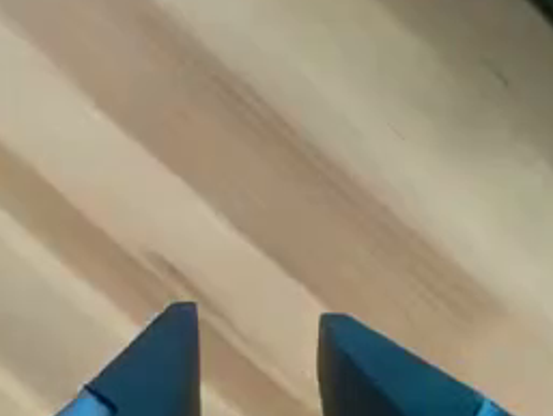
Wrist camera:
> How far off is the surface at 530,175 from whoever took this picture? Roughly is fine.
Approx. 20 cm.
> Checking: how far is the surface at 472,238 from the surface at 235,89? Roughly is fine.
Approx. 8 cm.
> Tell me if the surface at 341,304 is beyond 50 cm from the camera. True or false?
False.
> What is the depth value of the surface at 472,238? Roughly is fine.
Approx. 20 cm.
> How far is the surface at 3,147 from me, looking through this camera? Roughly is fine.
Approx. 20 cm.
> Find the distance between the surface at 493,111 and the camera. Roughly is fine.
Approx. 19 cm.
> How far apart are the surface at 493,111 and the surface at 280,220 in real space, point to point? Roughly is fine.
Approx. 6 cm.
> Quick one: depth of the surface at 280,220? Roughly is fine.
Approx. 20 cm.
